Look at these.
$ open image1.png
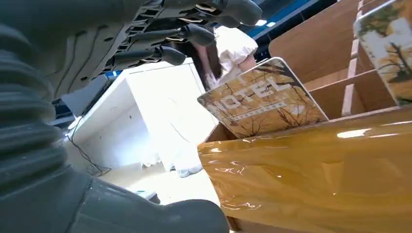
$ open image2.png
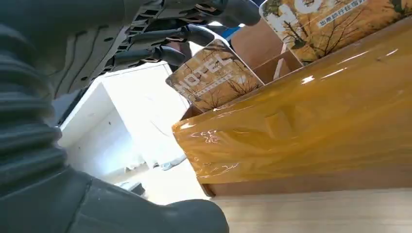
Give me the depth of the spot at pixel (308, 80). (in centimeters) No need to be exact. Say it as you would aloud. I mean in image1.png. Twenty-two centimetres
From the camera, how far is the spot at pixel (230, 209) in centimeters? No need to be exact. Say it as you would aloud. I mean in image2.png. Fourteen centimetres
